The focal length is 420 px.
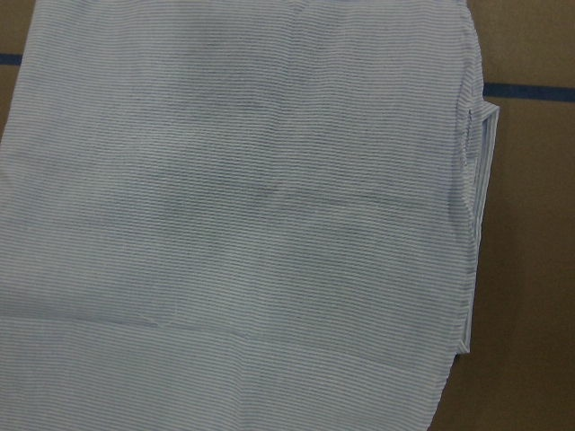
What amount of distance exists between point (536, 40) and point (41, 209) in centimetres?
37.5

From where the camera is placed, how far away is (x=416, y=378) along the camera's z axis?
253 mm

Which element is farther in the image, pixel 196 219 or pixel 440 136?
pixel 196 219

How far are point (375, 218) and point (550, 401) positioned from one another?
15.7cm

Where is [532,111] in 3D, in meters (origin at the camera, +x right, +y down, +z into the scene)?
(0.164, -0.069, 0.279)

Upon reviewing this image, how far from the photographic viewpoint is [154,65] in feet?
1.024

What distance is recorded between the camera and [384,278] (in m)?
0.263

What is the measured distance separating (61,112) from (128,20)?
90mm

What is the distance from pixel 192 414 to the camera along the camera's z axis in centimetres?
27.4

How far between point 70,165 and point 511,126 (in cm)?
31.7

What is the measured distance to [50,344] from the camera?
0.984 feet

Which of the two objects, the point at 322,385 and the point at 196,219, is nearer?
the point at 322,385

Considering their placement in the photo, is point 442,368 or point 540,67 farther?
point 540,67

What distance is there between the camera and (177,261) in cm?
28.9

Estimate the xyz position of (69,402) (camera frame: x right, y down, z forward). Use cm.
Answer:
(-15.3, 13.2, 28.9)

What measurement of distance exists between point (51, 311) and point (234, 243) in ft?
0.482

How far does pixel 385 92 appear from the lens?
278 millimetres

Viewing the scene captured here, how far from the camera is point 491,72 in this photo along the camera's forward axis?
0.937 feet

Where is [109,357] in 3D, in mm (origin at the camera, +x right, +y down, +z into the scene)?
(-125, 100, 289)

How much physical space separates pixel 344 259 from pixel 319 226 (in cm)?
2.7

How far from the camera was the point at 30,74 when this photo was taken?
0.337 m
